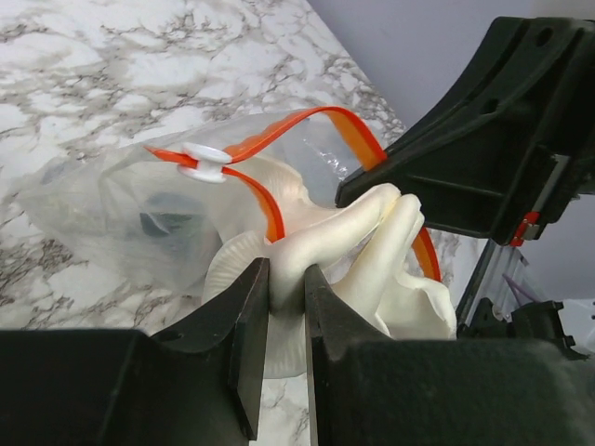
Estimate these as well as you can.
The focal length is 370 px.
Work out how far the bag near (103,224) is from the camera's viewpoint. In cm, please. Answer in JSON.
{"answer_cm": 34.5}
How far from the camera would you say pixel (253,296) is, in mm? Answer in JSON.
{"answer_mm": 103}
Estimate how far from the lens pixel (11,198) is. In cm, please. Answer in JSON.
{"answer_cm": 32.2}
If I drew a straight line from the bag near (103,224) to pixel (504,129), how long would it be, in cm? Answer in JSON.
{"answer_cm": 33.6}
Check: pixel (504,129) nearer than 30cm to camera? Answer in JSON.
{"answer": true}
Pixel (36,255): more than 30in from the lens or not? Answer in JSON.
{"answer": false}
